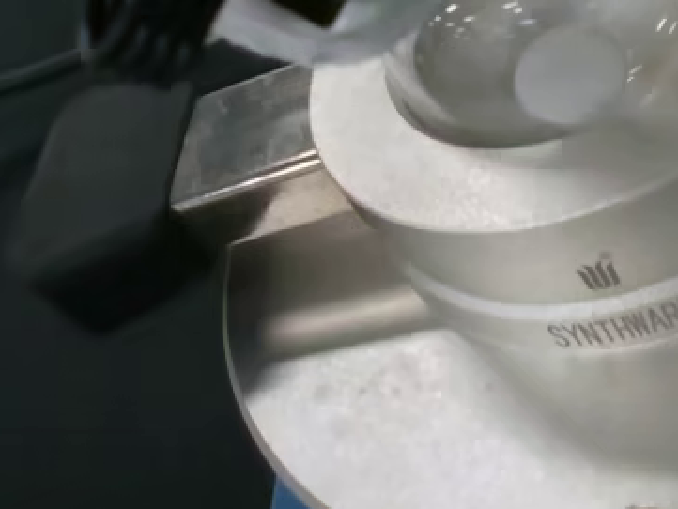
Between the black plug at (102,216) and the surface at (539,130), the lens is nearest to the surface at (539,130).
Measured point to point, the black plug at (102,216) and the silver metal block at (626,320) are 0.085 m apart.
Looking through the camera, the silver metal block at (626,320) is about 0.142 m away.
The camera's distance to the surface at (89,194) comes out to 0.188 m.
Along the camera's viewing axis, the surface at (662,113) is 0.132 m out.
